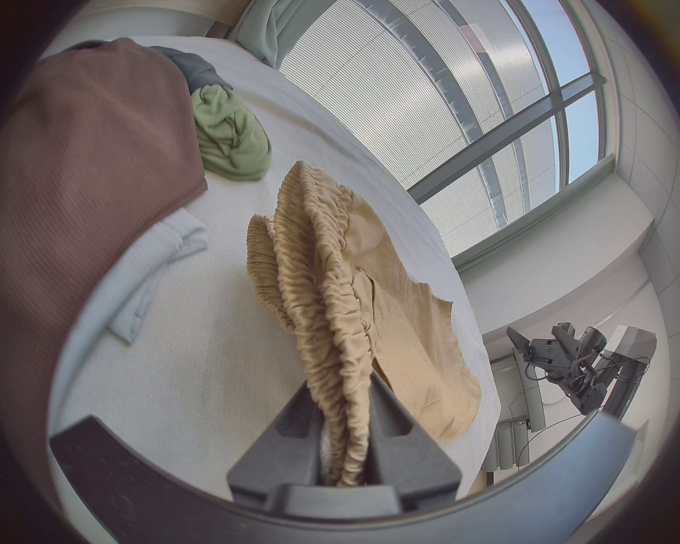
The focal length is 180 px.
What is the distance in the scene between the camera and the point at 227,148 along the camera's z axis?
5.30 inches

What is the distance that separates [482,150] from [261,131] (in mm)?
1529

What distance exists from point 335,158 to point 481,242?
1911mm

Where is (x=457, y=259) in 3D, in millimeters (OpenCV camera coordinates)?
(1267, -139, 1769)

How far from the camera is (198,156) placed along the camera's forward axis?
0.112 metres

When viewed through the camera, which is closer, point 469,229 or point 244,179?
point 244,179

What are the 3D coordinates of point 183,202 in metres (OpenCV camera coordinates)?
(-0.108, -0.048, 0.098)

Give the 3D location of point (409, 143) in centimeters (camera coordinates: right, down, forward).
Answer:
(47.0, -87.4, 103.9)

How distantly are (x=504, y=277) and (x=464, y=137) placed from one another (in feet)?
4.526

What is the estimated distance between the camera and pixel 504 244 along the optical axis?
147.6 centimetres

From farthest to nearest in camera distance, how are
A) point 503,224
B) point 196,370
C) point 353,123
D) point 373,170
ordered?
point 503,224 → point 353,123 → point 373,170 → point 196,370

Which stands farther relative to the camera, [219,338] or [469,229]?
[469,229]

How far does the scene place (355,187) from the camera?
14.40 inches

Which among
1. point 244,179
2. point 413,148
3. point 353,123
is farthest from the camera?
point 413,148

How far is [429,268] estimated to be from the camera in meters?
0.509

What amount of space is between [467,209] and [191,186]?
1.833m

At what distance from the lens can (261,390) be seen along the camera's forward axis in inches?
3.70

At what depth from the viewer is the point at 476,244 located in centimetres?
163.2

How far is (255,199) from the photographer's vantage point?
161 millimetres

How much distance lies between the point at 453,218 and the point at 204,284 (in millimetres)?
1819

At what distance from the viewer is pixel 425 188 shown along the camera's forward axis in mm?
1256

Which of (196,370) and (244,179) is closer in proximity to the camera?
(196,370)

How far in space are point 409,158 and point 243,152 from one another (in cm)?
134.5
